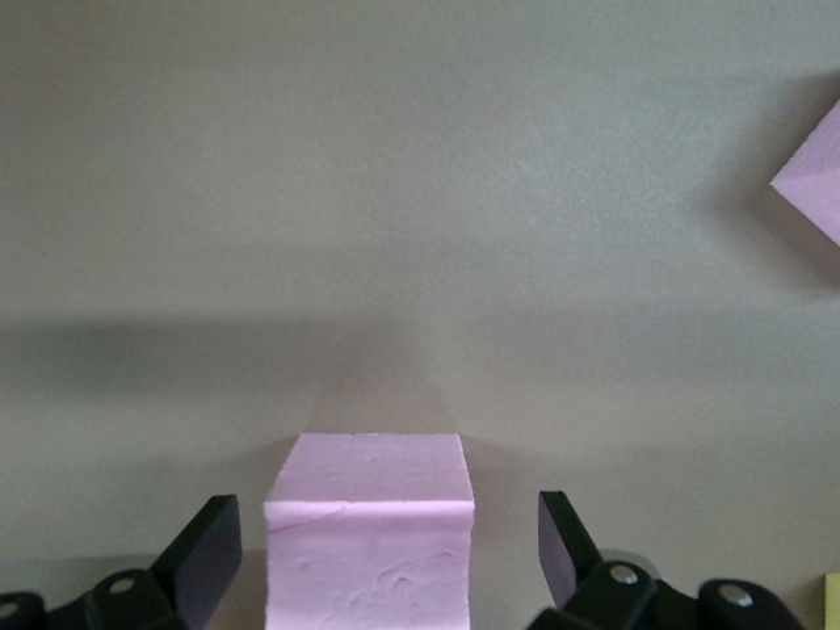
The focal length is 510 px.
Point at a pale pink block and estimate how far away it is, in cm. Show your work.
Position in the image: (366, 538)
Edge pixels: (267, 531), (471, 531)
Size in pixels = 471 - 267 = 204 px
Real size ~ 5.7 cm
Depth = focal length * real size / size in pixels = 510 * 5.7 / 204 = 14.2 cm
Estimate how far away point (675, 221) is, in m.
0.20
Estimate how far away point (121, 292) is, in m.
0.19
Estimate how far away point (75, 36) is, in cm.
18.4
